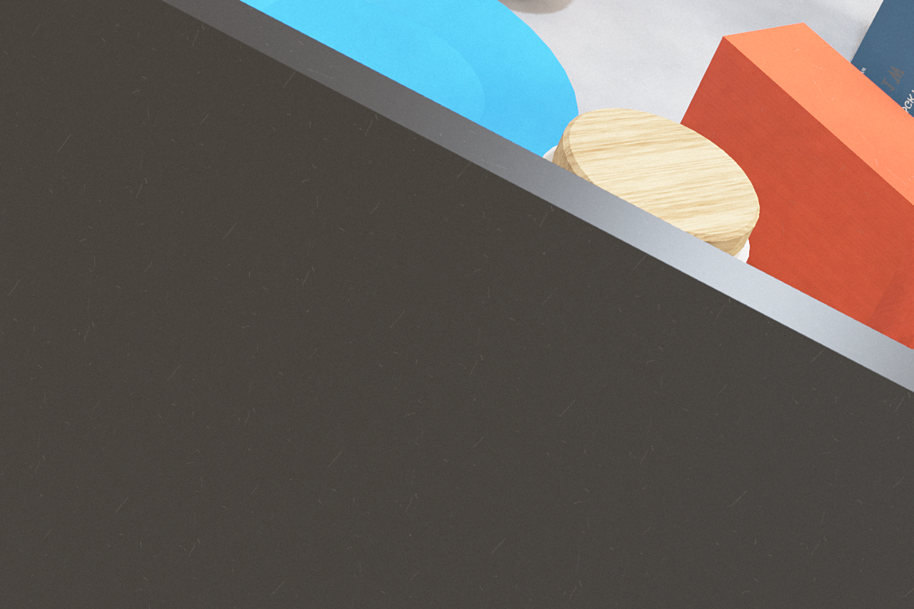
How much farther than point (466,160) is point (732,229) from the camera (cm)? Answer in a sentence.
The depth of point (732,229) exceeds that of point (466,160) by 30.6 cm.
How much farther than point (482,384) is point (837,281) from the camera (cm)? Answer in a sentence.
The depth of point (837,281) exceeds that of point (482,384) by 47.5 cm.
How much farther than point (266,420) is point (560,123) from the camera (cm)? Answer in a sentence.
The depth of point (560,123) exceeds that of point (266,420) by 50.8 cm.
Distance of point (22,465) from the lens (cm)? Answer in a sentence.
Point (22,465) is at a depth of 90.2 cm.
